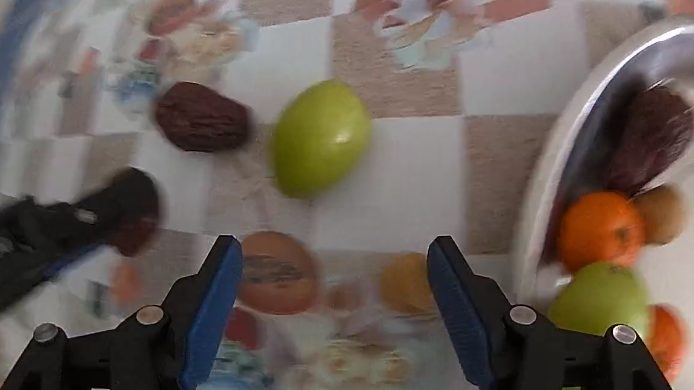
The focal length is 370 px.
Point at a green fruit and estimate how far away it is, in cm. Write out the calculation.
Pixel: (320, 137)
Edge pixels: (275, 181), (358, 98)
Span in the image = sqrt((358 - 275)^2 + (181 - 98)^2) = 117 px
Actual span: about 4.9 cm
Distance from the camera = focal length * actual span / span in the image = 370 * 4.9 / 117 = 15.5 cm
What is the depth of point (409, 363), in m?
0.133
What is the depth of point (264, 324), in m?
0.157
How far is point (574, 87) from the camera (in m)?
0.141
